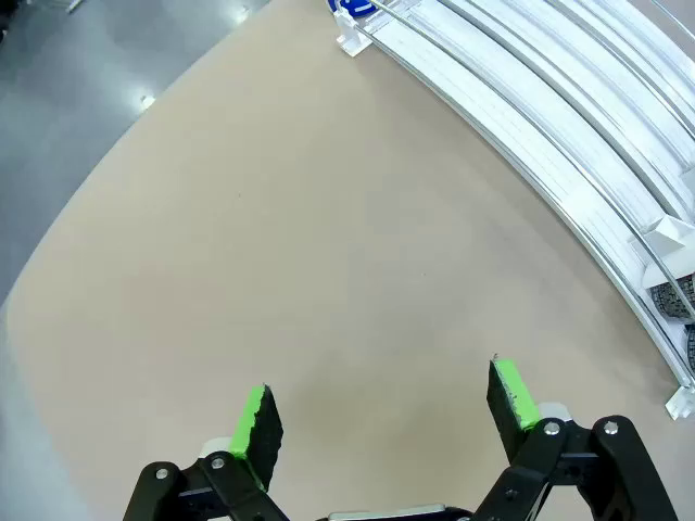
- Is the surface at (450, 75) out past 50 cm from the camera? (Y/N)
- N
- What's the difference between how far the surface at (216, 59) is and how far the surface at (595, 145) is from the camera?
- around 7.6 cm
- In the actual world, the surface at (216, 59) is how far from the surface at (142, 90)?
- around 152.5 cm
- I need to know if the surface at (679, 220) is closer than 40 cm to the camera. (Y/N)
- Y
